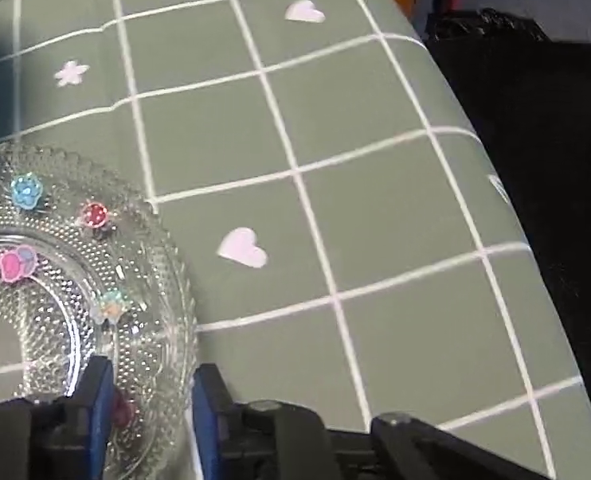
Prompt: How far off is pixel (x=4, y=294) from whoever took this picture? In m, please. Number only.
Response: 0.177

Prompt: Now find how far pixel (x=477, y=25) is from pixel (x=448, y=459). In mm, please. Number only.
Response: 970

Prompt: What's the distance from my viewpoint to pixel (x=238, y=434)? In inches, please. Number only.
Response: 3.8

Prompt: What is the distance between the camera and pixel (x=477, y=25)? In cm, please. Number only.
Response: 92.4

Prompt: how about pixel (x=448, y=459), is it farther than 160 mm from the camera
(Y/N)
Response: N

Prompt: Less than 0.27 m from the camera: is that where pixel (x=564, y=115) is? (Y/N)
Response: N

